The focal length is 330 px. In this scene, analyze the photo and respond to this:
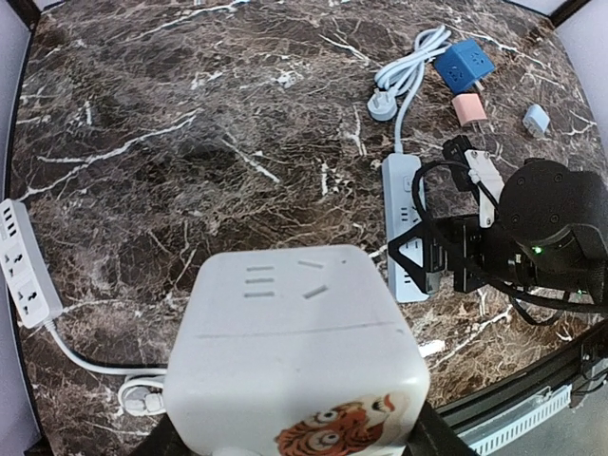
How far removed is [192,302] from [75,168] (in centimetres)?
37.2

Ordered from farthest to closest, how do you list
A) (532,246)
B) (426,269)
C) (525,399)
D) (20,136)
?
1. (525,399)
2. (20,136)
3. (426,269)
4. (532,246)

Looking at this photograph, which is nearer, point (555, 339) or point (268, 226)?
point (268, 226)

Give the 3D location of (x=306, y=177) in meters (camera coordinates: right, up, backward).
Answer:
(0.012, 0.061, -0.377)

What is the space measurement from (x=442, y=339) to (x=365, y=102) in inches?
12.80

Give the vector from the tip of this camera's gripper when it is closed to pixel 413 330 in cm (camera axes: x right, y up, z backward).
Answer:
(14.2, -7.0, -27.9)

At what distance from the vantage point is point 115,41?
36.6cm

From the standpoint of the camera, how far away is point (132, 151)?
13.88 inches

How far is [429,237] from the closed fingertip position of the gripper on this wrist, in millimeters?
211

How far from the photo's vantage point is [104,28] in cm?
36.7

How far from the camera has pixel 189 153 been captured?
362 mm

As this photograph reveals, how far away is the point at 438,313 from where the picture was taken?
0.379m

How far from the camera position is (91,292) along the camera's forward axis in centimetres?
32.5

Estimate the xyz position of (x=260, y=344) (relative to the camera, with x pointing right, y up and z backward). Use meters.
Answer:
(-0.007, -0.024, -0.065)

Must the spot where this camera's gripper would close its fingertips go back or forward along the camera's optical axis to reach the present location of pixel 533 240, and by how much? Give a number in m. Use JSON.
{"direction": "forward", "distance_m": 0.063}

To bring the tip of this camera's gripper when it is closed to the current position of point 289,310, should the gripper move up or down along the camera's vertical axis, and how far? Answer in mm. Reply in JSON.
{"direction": "up", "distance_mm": 35}

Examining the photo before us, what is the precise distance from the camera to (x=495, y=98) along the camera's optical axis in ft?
1.448

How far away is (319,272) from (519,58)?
0.668 metres

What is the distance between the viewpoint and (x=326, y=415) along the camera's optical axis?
57 mm

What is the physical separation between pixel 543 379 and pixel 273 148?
1.822ft

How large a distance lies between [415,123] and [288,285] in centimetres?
39.7

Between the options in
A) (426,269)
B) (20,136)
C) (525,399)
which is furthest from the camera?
(525,399)

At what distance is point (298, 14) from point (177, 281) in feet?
1.318

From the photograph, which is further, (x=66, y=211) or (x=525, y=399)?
(x=525, y=399)

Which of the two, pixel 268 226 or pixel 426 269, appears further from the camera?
pixel 268 226

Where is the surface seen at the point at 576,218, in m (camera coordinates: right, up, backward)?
(0.155, 0.006, -0.134)

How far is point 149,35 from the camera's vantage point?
37.4cm
